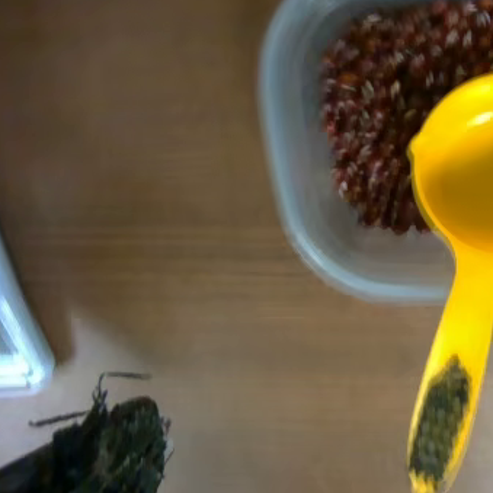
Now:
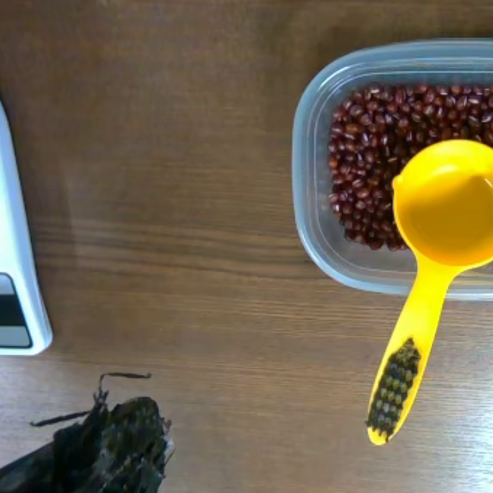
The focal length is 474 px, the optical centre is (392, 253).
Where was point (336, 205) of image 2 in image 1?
[343, 183]
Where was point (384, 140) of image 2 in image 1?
[396, 87]
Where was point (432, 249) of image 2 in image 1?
[475, 234]
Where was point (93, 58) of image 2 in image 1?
[31, 31]
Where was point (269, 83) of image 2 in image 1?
[245, 33]
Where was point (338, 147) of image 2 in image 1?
[335, 105]
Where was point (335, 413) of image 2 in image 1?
[376, 425]
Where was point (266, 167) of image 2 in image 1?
[257, 142]
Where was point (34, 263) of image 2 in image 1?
[17, 282]
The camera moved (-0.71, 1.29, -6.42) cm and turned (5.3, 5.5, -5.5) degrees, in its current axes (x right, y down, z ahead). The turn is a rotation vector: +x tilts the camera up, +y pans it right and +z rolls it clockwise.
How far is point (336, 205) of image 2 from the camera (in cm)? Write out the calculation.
Match in image 1: (343, 183)
Lens distortion: small
Without the rotation = (343, 183) rotated by (-5.3, -5.5, 5.5) degrees = (302, 220)
Parallax in x = 302 − 336 = -34 px
Pixels from centre = 302 − 392 = -90 px
Depth = (focal length × move right − pixels from centre × move ahead) ÷ parallax = (474 × (-0.71) − (-90) × (-6.42)) ÷ (-34) = (-336.54 − 577.8) ÷ (-34) = -914.34 ÷ (-34) = 26.9 cm
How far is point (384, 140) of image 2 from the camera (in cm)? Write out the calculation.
Match in image 1: (396, 87)
Lens distortion: small
Without the rotation = (396, 87) rotated by (-5.3, -5.5, 5.5) degrees = (364, 133)
Parallax in x = 364 − 384 = -20 px
Pixels from centre = 364 − 392 = -28 px
Depth = (focal length × move right − pixels from centre × move ahead) ÷ parallax = (474 × (-0.71) − (-28) × (-6.42)) ÷ (-20) = (-336.54 − 179.76) ÷ (-20) = -516.3 ÷ (-20) = 25.8 cm
